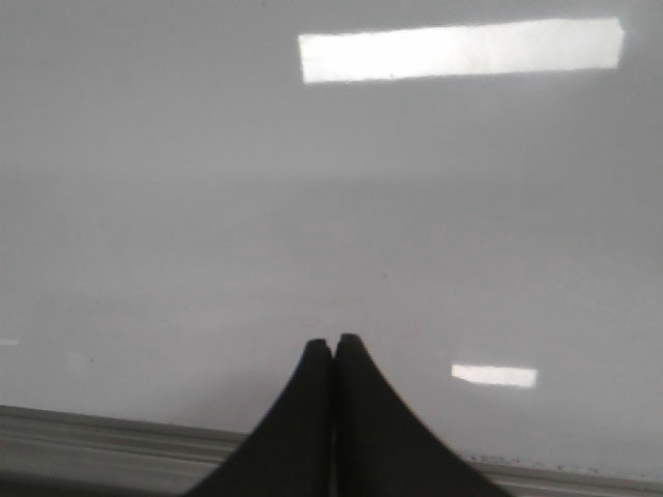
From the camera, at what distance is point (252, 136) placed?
0.539 ft

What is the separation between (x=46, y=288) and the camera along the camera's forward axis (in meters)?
0.169

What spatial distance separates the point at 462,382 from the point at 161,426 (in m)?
0.096

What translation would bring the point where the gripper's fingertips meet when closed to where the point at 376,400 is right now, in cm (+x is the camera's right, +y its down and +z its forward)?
(0.6, -0.4, -3.2)

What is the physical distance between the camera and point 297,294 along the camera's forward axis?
15.9 centimetres

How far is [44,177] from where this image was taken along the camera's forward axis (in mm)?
172

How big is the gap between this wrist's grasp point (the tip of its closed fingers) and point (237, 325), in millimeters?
53

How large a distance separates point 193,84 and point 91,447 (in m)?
0.122

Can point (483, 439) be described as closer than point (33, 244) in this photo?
Yes

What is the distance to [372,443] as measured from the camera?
73mm

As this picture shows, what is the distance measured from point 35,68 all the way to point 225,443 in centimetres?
14.1

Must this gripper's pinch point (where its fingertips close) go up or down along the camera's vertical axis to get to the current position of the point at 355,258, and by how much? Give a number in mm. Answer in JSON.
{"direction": "up", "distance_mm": 25}

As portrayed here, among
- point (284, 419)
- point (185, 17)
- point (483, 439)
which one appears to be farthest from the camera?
point (185, 17)

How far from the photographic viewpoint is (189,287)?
16.3 centimetres

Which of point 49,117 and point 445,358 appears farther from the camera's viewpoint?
point 49,117

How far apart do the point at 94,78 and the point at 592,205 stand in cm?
16.4

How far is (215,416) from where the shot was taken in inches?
6.18

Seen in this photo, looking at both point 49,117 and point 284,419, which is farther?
point 49,117

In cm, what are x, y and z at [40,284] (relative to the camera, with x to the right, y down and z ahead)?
(-9.7, 1.5, 16.9)

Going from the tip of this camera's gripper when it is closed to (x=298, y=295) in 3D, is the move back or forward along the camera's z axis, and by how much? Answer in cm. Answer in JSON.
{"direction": "forward", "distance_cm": 4.1}

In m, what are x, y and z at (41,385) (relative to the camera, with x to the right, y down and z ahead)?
(-0.095, 0.048, 0.166)

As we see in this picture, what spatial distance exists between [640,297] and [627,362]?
1.9cm

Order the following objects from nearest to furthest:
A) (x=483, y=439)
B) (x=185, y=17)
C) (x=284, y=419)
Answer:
(x=284, y=419)
(x=483, y=439)
(x=185, y=17)

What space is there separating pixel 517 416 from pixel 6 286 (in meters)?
0.168

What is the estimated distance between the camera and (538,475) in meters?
0.147

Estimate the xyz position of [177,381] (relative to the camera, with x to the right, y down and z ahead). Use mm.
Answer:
(-50, 45, 161)

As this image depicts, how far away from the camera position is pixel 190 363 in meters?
0.161
